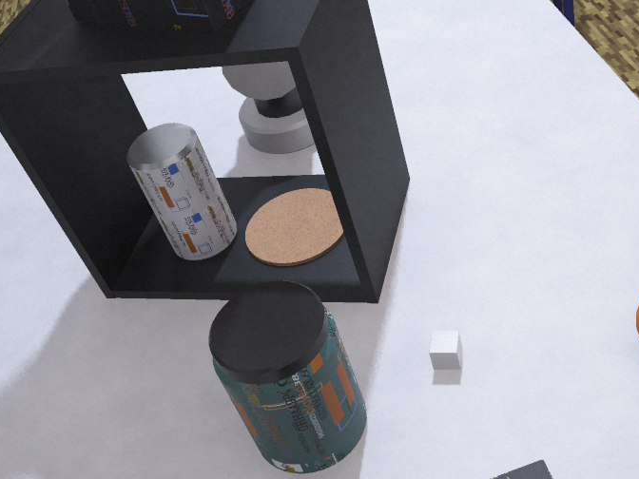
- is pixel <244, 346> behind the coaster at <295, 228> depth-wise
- no
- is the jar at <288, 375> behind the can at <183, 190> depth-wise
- no
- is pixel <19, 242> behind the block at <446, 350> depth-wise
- yes
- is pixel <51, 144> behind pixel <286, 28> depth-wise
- yes
